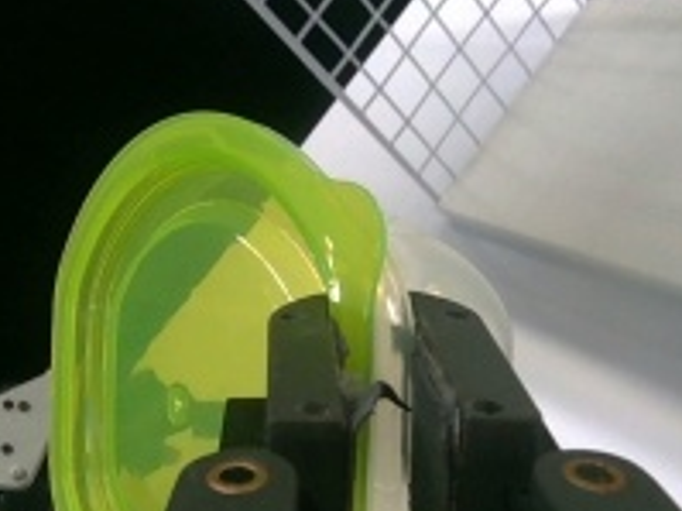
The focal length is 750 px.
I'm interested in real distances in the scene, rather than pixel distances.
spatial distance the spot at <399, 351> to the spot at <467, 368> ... 0.9 inches
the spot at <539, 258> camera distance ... 14.7 inches
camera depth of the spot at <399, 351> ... 4.3 inches
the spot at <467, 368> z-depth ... 3.5 inches
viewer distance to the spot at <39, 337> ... 45.1 inches
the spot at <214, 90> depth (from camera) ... 46.4 inches
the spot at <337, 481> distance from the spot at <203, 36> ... 45.3 inches
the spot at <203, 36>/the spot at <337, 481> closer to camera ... The spot at <337, 481>
